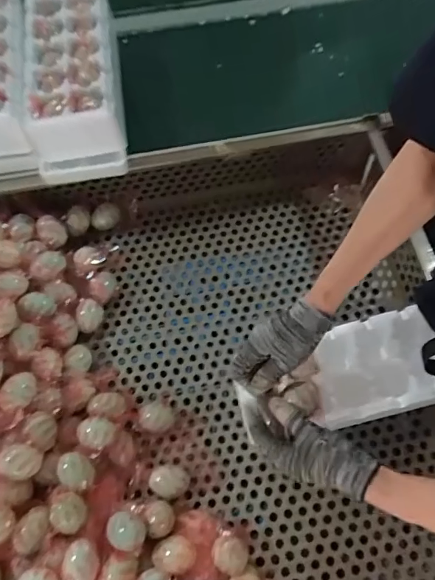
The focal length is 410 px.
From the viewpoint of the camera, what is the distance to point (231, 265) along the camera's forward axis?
2.559 feet

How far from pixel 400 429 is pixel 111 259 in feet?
1.899

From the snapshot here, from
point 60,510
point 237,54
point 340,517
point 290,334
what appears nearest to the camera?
point 290,334

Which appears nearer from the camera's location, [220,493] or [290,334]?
[290,334]

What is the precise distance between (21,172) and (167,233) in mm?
268

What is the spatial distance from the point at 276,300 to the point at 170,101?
64.3 cm

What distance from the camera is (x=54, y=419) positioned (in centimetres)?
59.1

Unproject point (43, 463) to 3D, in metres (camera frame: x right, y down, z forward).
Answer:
(-0.240, 0.240, 0.565)

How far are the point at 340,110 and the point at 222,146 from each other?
1.436 ft

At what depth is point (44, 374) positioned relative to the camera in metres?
0.622

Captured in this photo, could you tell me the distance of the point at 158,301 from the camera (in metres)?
0.745

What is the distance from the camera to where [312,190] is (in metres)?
0.828

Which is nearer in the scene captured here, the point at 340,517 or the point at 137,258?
the point at 340,517

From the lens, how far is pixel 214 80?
100.9 centimetres

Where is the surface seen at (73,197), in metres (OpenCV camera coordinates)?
(-0.262, -0.167, 0.755)

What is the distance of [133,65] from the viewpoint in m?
0.935

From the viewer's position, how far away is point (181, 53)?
0.916m

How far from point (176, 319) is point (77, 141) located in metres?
0.329

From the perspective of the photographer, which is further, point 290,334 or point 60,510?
point 60,510

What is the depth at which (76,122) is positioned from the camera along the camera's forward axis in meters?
0.604

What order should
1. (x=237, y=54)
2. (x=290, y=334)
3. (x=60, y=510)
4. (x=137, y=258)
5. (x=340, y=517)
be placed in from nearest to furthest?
1. (x=290, y=334)
2. (x=60, y=510)
3. (x=340, y=517)
4. (x=137, y=258)
5. (x=237, y=54)

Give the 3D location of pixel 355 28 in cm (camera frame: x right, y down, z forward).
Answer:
(28.2, -53.3, 85.0)

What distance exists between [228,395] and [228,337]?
3.99 inches
